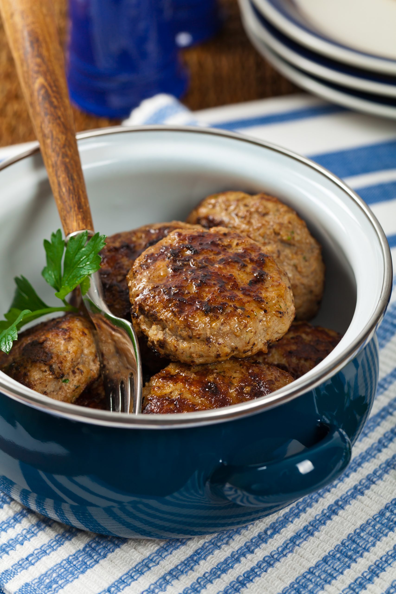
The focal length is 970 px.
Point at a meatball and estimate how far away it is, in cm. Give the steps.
Position in the image: (208, 296)
Edge pixels: (129, 286), (292, 305)
Size in the image = √((292 − 129)² + (305 − 286)²) = 164 px
Physical size ≈ 7.1 cm
Depth = focal length × physical size / size in the image = 970 × 7.1 / 164 = 42.0 cm
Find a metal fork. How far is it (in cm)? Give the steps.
Position in the image: (116, 353)
Edge pixels: (93, 274), (133, 413)
Size in the image = √((133 − 93)² + (413 − 274)²) = 145 px
Physical size ≈ 6.5 cm
Depth = focal length × physical size / size in the image = 970 × 6.5 / 145 = 43.5 cm
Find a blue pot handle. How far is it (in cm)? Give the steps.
Position in the image: (286, 473)
Edge pixels: (223, 495), (350, 452)
Size in the image = √((350 − 223)² + (495 − 452)²) = 134 px
Physical size ≈ 5.2 cm
Depth = focal length × physical size / size in the image = 970 × 5.2 / 134 = 37.6 cm
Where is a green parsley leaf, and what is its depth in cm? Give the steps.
Position in the image: (80, 261)
Edge pixels: (61, 298), (95, 233)
Size in the image = √((95 − 61)² + (298 − 233)²) = 73 px
Physical size ≈ 3.4 cm
Depth = focal length × physical size / size in the image = 970 × 3.4 / 73 = 45.2 cm
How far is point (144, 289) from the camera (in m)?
0.422
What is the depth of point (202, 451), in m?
0.375
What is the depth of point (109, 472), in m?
0.381
